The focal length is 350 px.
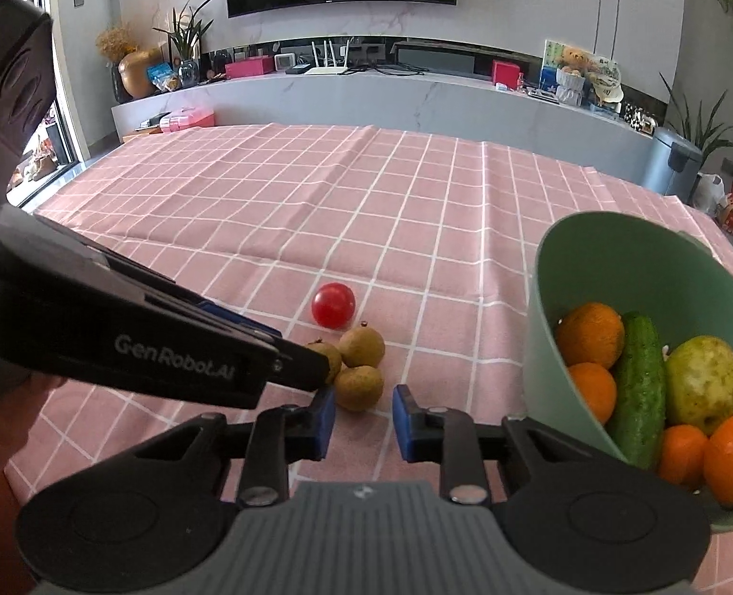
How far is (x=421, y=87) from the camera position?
1.386m

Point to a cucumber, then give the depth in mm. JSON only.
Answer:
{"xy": [640, 387], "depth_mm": 142}

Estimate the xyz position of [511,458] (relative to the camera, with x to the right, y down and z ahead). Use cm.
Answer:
(3.5, 3.8, 7.5)

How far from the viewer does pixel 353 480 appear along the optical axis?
0.159 m

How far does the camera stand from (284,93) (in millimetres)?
1559

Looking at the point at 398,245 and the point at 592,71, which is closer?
the point at 398,245

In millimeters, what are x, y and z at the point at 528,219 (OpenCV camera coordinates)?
(161, -78, 325)

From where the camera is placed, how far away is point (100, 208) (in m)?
0.374

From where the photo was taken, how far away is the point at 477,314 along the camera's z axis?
0.233 meters

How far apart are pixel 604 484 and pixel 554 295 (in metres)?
0.160

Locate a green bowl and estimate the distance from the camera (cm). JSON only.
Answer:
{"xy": [542, 320], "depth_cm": 12.0}

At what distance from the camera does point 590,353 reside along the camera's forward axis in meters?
0.167

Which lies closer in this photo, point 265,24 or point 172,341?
point 172,341

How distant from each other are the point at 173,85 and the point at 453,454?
2.426 metres

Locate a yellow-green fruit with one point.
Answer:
(704, 382)

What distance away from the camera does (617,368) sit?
0.546 feet

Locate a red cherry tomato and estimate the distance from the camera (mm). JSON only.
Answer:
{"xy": [333, 305], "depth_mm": 217}

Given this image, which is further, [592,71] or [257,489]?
[592,71]

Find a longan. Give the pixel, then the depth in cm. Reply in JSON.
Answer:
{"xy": [359, 387], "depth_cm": 17.3}

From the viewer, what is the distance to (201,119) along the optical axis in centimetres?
163.3

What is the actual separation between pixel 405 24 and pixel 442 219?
1.675 metres

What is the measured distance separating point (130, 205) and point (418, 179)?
356mm
